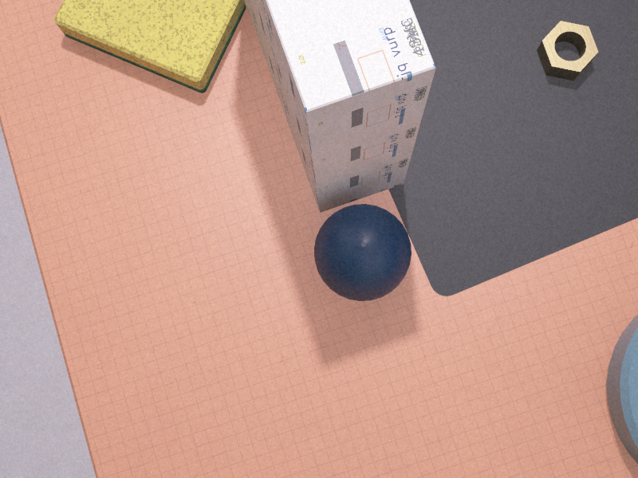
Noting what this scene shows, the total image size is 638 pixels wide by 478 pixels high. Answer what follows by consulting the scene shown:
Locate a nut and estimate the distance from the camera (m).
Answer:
(574,37), 0.587 m

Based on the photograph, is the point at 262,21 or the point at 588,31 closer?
the point at 262,21

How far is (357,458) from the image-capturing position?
55.4 cm

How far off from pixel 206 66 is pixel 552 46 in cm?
22.6

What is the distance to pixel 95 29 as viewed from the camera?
0.582 metres

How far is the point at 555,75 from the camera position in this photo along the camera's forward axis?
0.589 m

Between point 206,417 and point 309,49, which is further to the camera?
point 206,417

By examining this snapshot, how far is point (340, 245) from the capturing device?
52.0 centimetres

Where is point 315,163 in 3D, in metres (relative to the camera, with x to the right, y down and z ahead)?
(-0.002, -0.039, 0.458)

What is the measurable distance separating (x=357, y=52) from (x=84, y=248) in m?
0.280

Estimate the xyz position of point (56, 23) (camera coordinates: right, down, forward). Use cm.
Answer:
(-17.3, -14.2, 58.5)

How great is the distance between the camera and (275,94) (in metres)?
0.597

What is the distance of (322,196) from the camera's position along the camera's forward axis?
53.7cm

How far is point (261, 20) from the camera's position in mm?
471

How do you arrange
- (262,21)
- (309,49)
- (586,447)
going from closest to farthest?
(309,49)
(262,21)
(586,447)

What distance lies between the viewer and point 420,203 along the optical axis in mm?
581

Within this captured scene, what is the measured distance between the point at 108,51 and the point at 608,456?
0.416 metres

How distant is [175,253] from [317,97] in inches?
9.30
